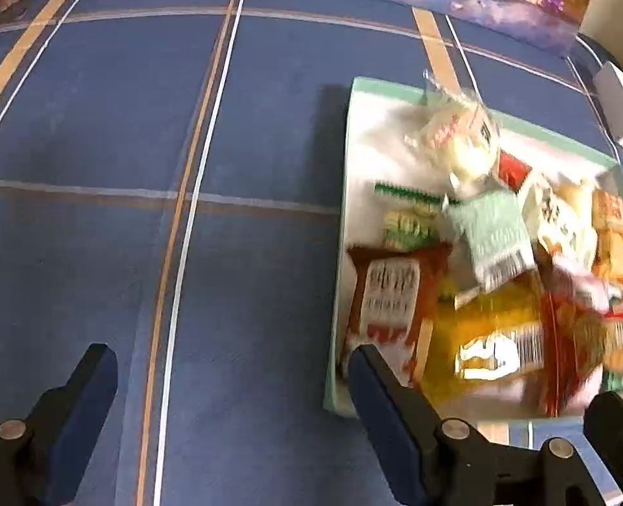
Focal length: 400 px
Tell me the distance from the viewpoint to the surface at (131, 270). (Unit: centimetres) 22.5
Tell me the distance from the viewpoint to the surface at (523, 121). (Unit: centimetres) 29.2
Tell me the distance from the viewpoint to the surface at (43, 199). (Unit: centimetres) 23.4
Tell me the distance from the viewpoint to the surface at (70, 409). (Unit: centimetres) 7.1
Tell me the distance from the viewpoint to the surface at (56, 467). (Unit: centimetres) 5.8
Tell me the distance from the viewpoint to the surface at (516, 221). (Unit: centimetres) 22.1
